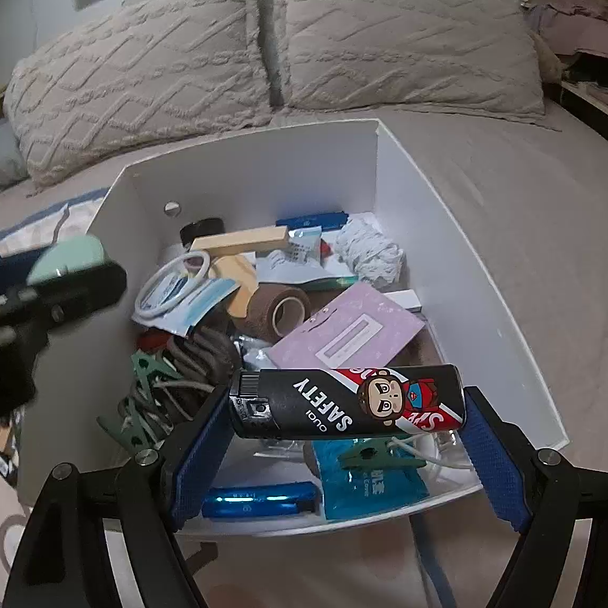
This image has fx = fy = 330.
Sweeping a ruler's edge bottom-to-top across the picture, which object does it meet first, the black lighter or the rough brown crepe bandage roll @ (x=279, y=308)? The black lighter
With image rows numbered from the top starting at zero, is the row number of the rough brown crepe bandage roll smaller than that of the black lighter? Yes
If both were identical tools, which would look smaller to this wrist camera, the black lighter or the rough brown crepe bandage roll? The rough brown crepe bandage roll
